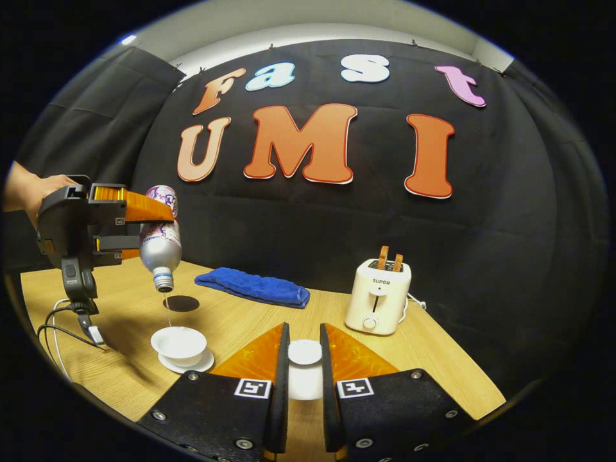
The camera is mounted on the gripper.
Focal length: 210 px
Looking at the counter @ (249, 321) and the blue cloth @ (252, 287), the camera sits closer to the counter.
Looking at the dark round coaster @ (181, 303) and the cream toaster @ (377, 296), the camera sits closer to the cream toaster.
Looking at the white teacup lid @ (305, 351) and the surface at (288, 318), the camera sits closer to the white teacup lid @ (305, 351).
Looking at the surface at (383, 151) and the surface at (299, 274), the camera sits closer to the surface at (383, 151).
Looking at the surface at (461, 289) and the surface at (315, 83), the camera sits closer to the surface at (461, 289).
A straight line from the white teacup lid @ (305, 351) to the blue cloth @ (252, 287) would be 498mm long.
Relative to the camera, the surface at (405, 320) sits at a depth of 416mm.
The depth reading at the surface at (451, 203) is 452mm.
